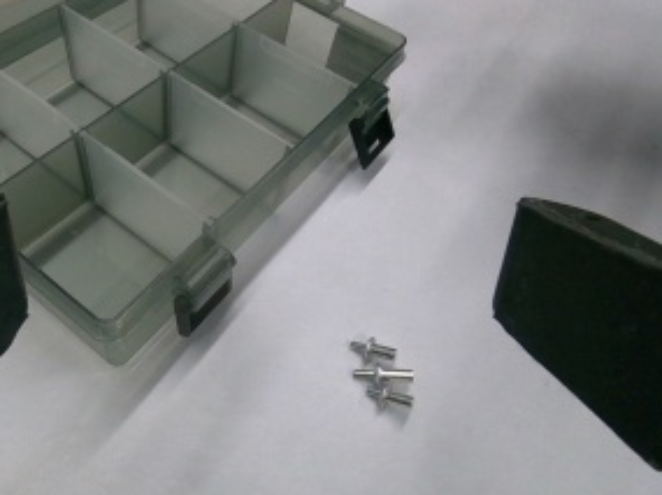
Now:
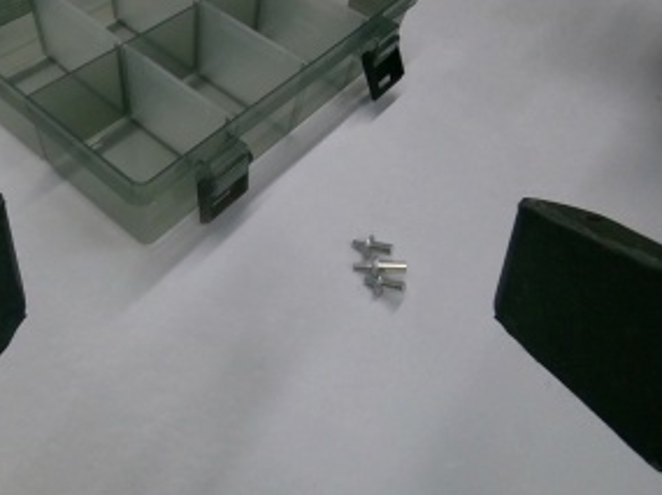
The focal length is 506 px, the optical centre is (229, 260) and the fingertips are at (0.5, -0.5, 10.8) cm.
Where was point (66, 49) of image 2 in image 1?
[16, 125]
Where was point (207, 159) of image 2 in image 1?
[184, 273]
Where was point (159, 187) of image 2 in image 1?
[128, 321]
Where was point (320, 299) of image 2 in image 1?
[319, 419]
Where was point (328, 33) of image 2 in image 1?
[310, 95]
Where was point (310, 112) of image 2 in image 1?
[296, 185]
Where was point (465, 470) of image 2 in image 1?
out of view
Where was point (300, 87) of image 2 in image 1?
[284, 173]
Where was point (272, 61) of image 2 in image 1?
[254, 139]
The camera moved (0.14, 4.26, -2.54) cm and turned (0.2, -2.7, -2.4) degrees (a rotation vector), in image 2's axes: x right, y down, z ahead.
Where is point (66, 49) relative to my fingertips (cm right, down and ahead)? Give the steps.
Match in image 1: (16, 125)
Lens distortion: small
Corrected for the turn = (16, 125) rotated by (-0.2, 2.7, 2.4) degrees = (49, 121)
Disparity in y = 121 − 49 = 72 px
Pixels from centre = 121 − 260 = -139 px
Depth = (focal length × move down − pixels from centre × move ahead) ÷ disparity = (506 × 4.26 − (-139) × (-2.54)) ÷ 72 = (2155.56 − 353.06) ÷ 72 = 1802.5 ÷ 72 = 25.0 cm
Right of the camera = (x − centre x) × depth ÷ focal length = (66 − 229) × 25.0 ÷ 506 = -8.1 cm
Down from the camera = (y − centre y) × depth ÷ focal length = (49 − 260) × 25.0 ÷ 506 = -10.4 cm
From the fingertips = (right, down, depth) − fingertips = (-8.1, -10.4, 25.0) − (0.5, -0.5, 10.8) = (-8.6, -9.9, 14.2) cm
Would the fingertips close on that exact spot? no
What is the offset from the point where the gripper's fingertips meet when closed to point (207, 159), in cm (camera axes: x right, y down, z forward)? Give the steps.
Match in image 1: (184, 273)
Lens distortion: small
Corrected for the turn = (184, 273) rotated by (-0.2, 2.7, 2.4) degrees = (207, 273)
Disparity in y = 273 − 159 = 114 px
Pixels from centre = 273 − 260 = 13 px
Depth = (focal length × move down − pixels from centre × move ahead) ÷ disparity = (506 × 4.26 − 13 × (-2.54)) ÷ 114 = (2155.56 − (-33.02)) ÷ 114 = 2188.58 ÷ 114 = 19.2 cm
Right of the camera = (x − centre x) × depth ÷ focal length = (207 − 229) × 19.2 ÷ 506 = -0.8 cm
Down from the camera = (y − centre y) × depth ÷ focal length = (159 − 260) × 19.2 ÷ 506 = -3.8 cm
From the fingertips = (right, down, depth) − fingertips = (-0.8, -3.8, 19.2) − (0.5, -0.5, 10.8) = (-1.3, -3.3, 8.4) cm
Would the fingertips close on that exact spot? no
